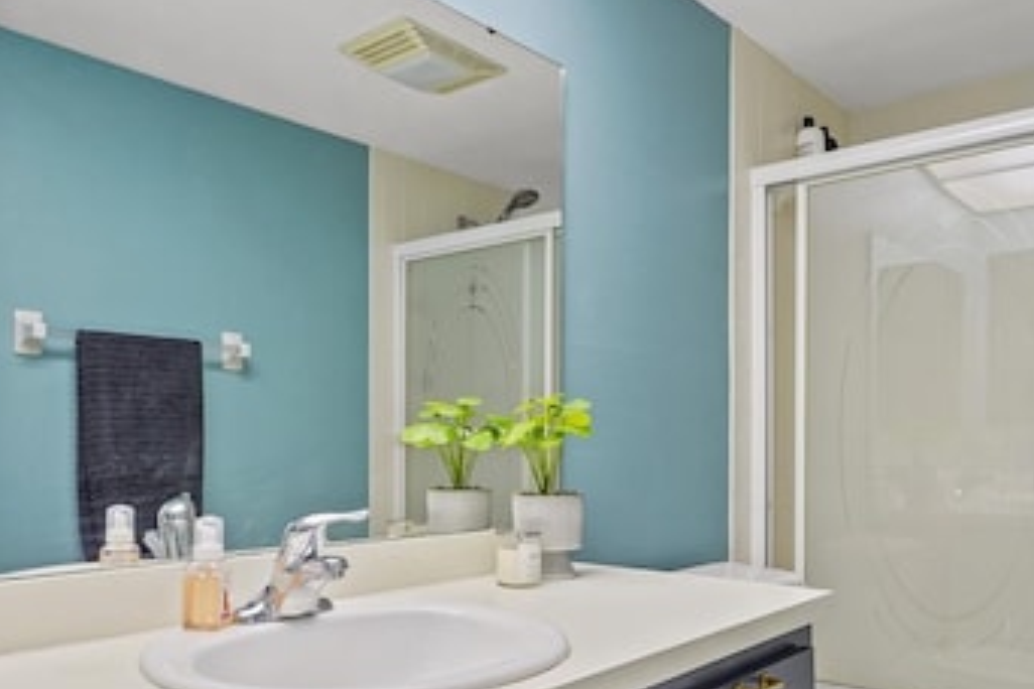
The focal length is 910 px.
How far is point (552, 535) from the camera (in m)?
1.700
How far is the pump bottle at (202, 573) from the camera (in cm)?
118.2
